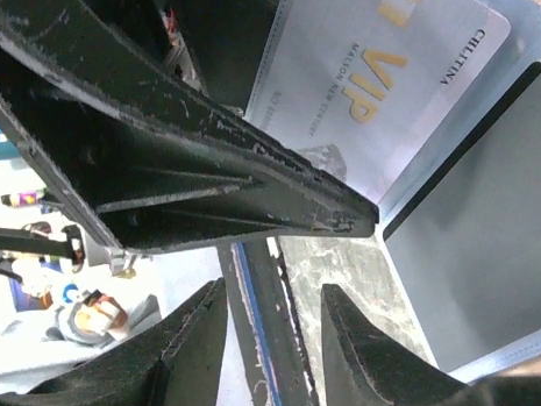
In the real scene, the VIP card at (382, 69) and the grey card at (533, 233) are separated by 6.1 centimetres, point to point.
The picture puts the grey card at (533, 233) at a depth of 12.3 centimetres.
The camera sees the surface at (111, 258) at a depth of 104.4 centimetres.
For the surface at (347, 304) versus the VIP card at (382, 69), closer to the camera is the surface at (347, 304).
The offset in depth of the surface at (148, 297) relative to the surface at (525, 257) is 101.1 centimetres.
The distance separating the surface at (251, 33) and the surface at (347, 304) is roughly 9.2 centimetres.
The surface at (503, 307) is at a depth of 13.5 centimetres.
